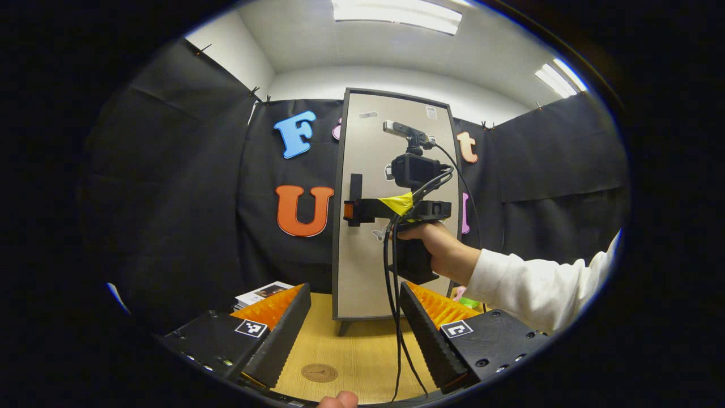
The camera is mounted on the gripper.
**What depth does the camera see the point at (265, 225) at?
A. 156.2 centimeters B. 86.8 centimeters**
B

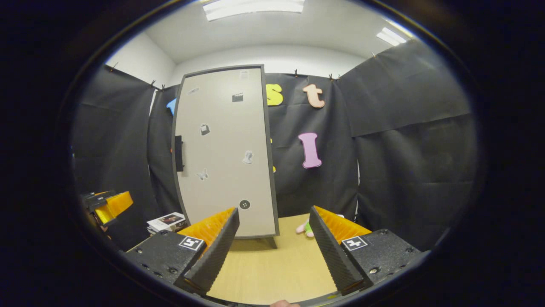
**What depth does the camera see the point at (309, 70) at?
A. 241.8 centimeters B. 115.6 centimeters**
B

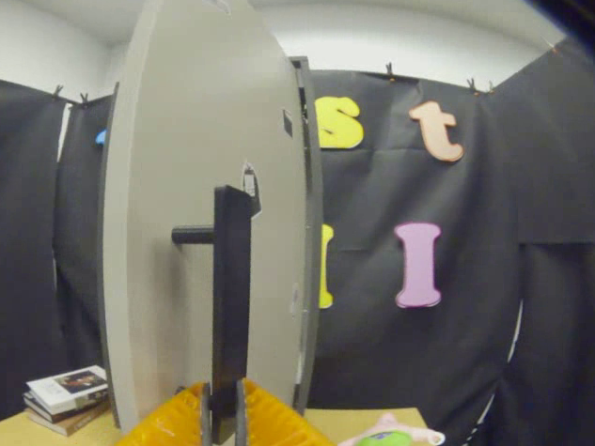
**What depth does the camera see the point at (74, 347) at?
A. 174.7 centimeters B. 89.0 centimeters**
B

